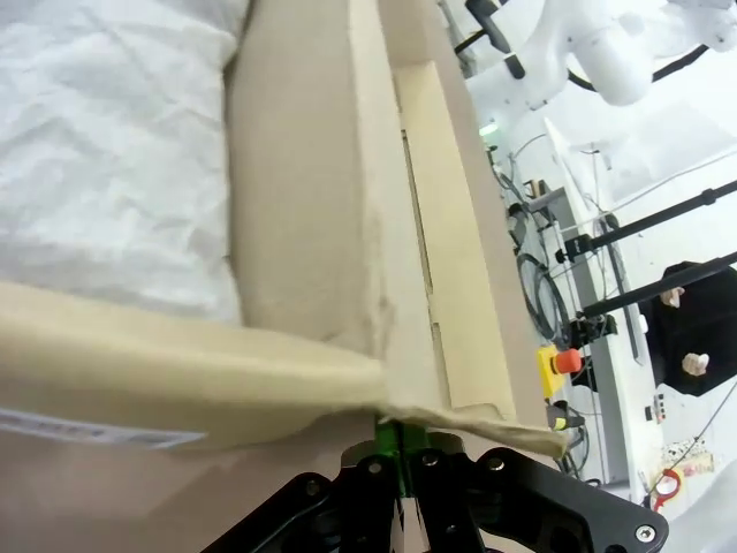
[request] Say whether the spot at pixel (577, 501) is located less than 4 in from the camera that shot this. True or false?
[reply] True.
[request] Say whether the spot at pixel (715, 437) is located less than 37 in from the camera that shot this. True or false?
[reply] False.
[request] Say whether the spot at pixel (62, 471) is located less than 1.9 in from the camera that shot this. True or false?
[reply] False.
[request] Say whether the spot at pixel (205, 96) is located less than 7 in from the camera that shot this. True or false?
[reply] True.
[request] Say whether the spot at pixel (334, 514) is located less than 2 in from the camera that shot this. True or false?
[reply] False.
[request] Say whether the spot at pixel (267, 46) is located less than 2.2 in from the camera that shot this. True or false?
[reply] False.
